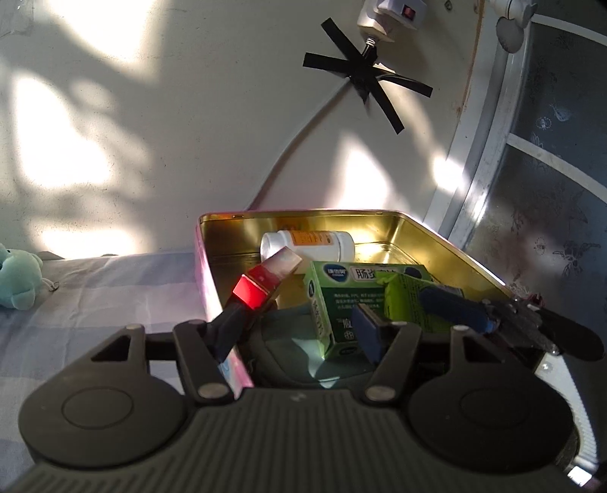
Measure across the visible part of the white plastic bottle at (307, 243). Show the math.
Actual span ~ 3.1 cm
Opposite edges: (307, 231), (307, 257)
Span in the image = 257 - 231 = 26 px
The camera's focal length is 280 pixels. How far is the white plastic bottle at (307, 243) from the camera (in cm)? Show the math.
Depth = focal length * actual span / span in the image = 280 * 3.1 / 26 = 33.4 cm
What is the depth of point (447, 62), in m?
0.360
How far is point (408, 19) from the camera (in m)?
0.233
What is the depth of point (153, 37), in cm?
20.1
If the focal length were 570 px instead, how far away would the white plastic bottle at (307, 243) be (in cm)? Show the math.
Depth = focal length * actual span / span in the image = 570 * 3.1 / 26 = 68.0 cm
